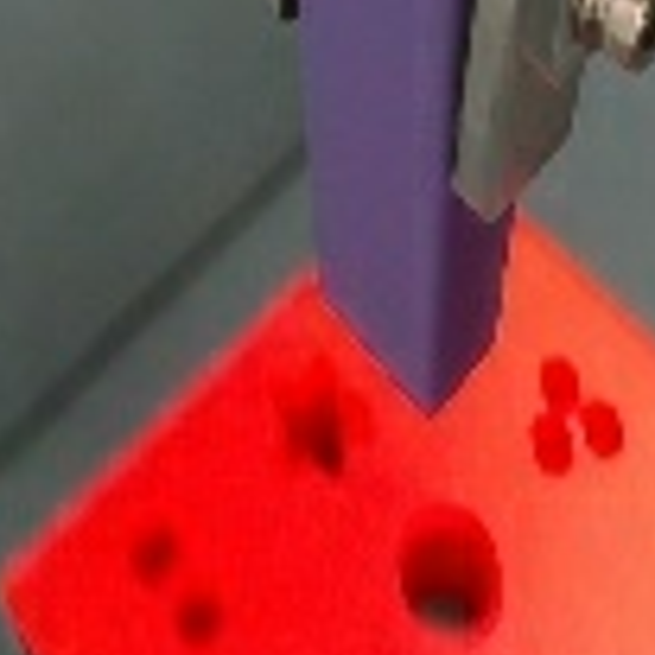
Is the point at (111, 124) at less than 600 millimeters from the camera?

Yes

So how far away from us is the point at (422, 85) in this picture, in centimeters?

14.2

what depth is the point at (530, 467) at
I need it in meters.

0.371

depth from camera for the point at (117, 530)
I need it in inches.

14.3

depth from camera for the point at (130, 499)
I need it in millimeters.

369

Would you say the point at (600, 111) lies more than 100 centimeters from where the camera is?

No

